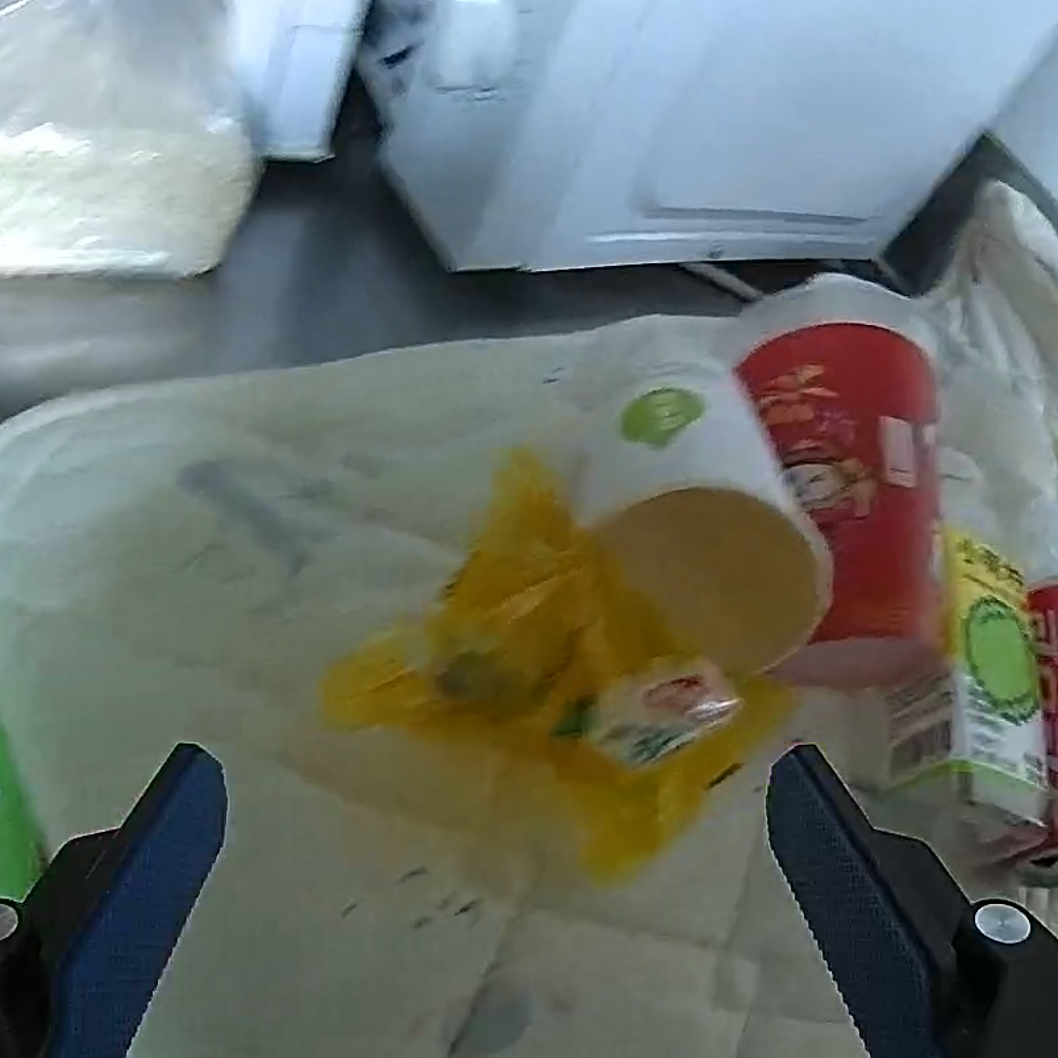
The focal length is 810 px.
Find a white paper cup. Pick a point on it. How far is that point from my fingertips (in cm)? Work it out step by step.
Where the fingertips would meet: pixel (495, 751), depth ≈ 13.1 cm
White paper cup: pixel (683, 488), depth ≈ 17.7 cm
Ahead = object depth - fingertip depth = 17.7 - 13.1 = 4.6 cm
Right of the fingertips ≈ 4.2 cm
Down from the fingertips ≈ -4.6 cm
Straight-line distance = sqrt(ahead^2 + right^2 + down^2) = sqrt(4.6^2 + 4.2^2 + (-4.6)^2) = 7.7 cm
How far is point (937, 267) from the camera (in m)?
0.428
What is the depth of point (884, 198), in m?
0.366
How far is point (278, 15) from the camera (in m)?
0.239
